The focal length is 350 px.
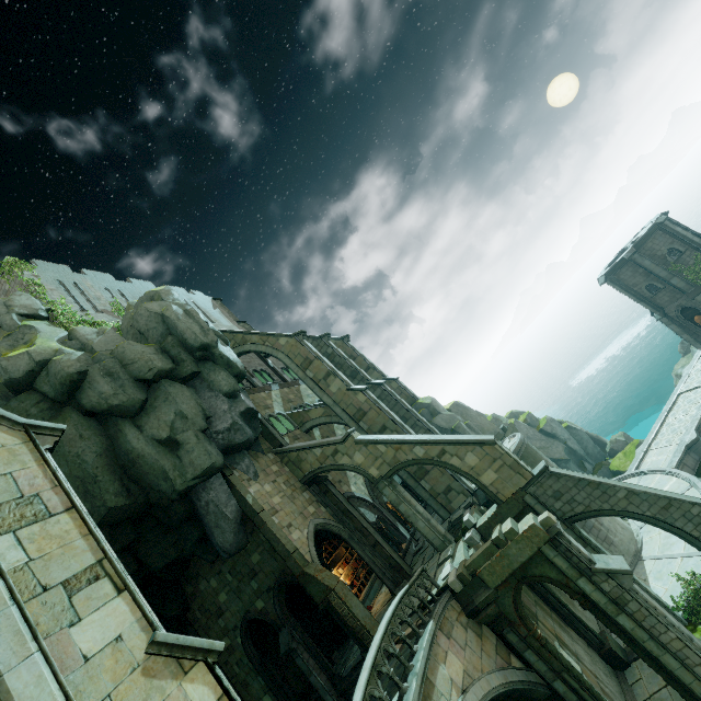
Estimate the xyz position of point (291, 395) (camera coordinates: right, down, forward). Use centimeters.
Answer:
(-485, 376, 2902)

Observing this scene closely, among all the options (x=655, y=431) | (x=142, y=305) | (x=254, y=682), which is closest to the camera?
(x=254, y=682)

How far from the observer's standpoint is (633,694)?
45.5 feet

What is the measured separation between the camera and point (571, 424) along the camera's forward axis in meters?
32.6

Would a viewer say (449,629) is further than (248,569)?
No

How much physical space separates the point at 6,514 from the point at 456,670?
1281 centimetres

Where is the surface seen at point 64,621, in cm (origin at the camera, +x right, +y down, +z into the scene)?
(-489, 463, 598)

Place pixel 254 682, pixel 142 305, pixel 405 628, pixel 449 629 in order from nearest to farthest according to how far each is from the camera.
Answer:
pixel 449 629 < pixel 405 628 < pixel 254 682 < pixel 142 305

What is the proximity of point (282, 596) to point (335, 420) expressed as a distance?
10622mm

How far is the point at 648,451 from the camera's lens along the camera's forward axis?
1002 inches

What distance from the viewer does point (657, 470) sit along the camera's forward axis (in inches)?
893

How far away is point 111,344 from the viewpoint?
19.4 m

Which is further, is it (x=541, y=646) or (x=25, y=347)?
(x=25, y=347)

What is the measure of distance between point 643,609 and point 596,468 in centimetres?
2073

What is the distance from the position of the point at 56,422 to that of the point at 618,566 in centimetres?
2350

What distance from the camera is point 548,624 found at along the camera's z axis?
48.2ft

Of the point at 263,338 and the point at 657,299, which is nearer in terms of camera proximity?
the point at 263,338

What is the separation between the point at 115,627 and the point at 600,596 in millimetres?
14255

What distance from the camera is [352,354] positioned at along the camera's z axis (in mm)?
33312

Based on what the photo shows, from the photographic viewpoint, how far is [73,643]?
584cm

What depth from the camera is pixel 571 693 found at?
1221 cm

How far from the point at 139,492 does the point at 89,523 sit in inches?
424

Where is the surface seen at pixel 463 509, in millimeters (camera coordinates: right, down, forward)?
(6615, 9300, 20453)
